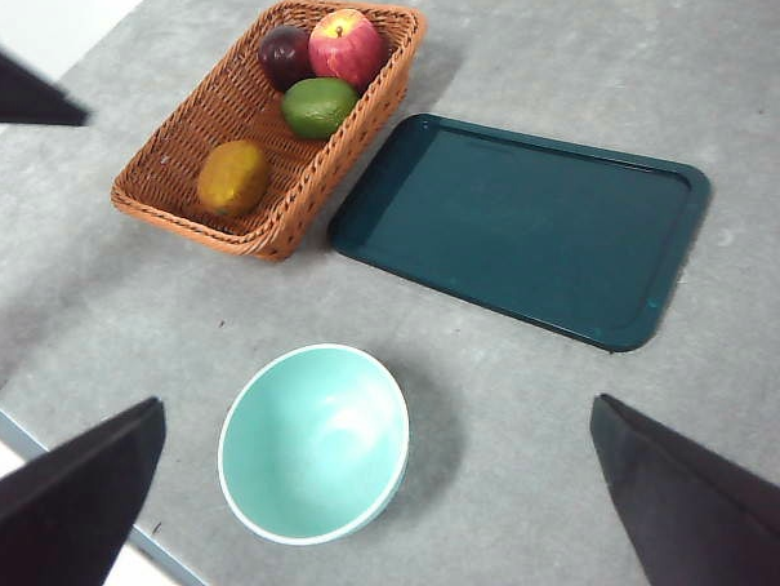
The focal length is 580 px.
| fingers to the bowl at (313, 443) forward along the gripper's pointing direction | 23 centimeters. |
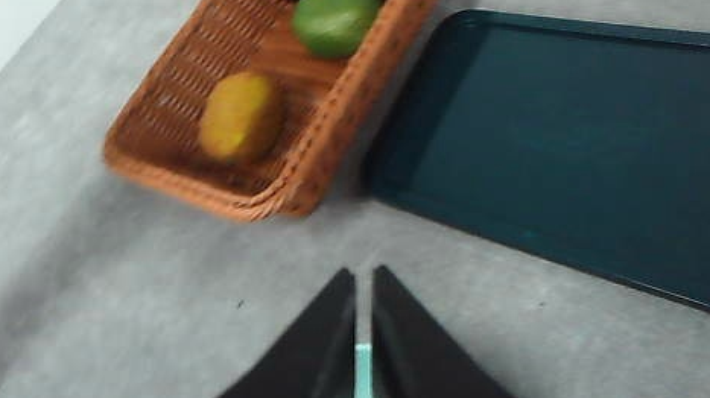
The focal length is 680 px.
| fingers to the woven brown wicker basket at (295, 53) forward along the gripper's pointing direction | 44 centimeters. |
